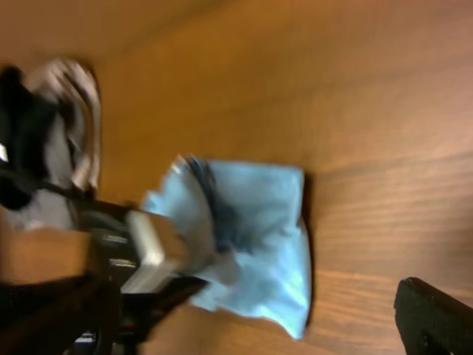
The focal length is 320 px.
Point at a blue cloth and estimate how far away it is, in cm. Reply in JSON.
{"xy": [231, 202], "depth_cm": 41.5}
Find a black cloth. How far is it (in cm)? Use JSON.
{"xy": [18, 114], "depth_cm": 51.5}
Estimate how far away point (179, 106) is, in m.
0.50
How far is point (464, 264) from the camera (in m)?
0.29
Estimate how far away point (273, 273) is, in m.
0.38
